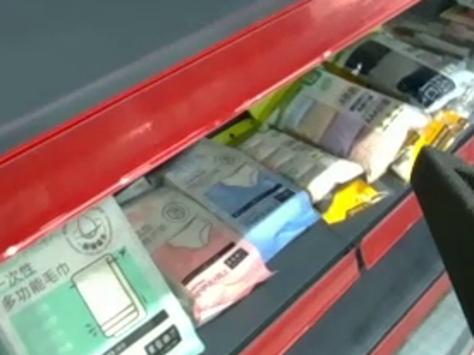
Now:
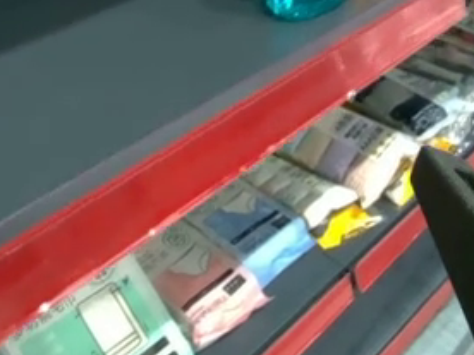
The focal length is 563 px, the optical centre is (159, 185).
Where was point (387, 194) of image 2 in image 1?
[393, 169]
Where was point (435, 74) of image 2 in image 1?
[441, 49]
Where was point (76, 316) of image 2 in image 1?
[70, 287]
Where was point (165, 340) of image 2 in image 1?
[164, 313]
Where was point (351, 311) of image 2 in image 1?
[356, 288]
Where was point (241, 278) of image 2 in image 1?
[243, 252]
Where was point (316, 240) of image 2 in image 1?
[321, 215]
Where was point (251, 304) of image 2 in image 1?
[254, 278]
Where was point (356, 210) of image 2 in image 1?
[361, 184]
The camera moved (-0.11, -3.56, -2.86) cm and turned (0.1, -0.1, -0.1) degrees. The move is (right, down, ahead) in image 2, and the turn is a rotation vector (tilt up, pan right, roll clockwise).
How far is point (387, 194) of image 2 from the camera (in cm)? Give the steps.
Match in image 1: (393, 169)
Lens distortion: small
With the camera's turn undone = (393, 169) rotated by (-0.1, 0.1, 0.1) degrees = (394, 170)
Disparity in y = 170 - 194 = -24 px
Pixels from centre = 170 - 185 = -15 px
Depth = (focal length * move down - pixels from centre * move ahead) / disparity = (563 * (-3.56) - (-15) * (-2.86)) / (-24) = (-2004.28 - 42.9) / (-24) = -2047.18 / (-24) = 85.3 cm
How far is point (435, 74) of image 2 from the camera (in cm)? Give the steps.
Match in image 1: (441, 49)
Lens distortion: small
With the camera's turn undone = (441, 49) rotated by (-0.1, 0.1, 0.1) degrees = (442, 50)
Disparity in y = 50 - 74 = -24 px
Pixels from centre = 50 - 185 = -135 px
Depth = (focal length * move down - pixels from centre * move ahead) / disparity = (563 * (-3.56) - (-135) * (-2.86)) / (-24) = (-2004.28 - 386.1) / (-24) = -2390.38 / (-24) = 99.6 cm
